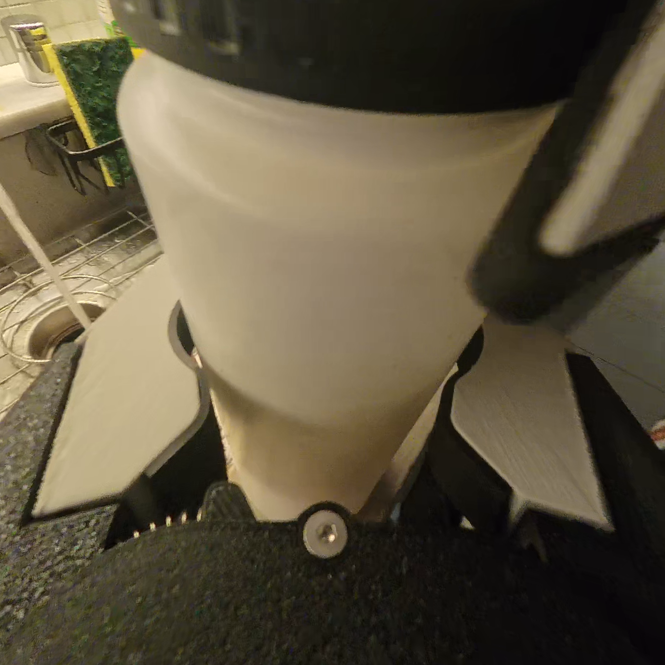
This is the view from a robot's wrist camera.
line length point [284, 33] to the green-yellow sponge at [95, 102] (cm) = 51
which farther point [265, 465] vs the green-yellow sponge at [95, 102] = green-yellow sponge at [95, 102]
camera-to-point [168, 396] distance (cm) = 8
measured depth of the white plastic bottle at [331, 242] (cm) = 6
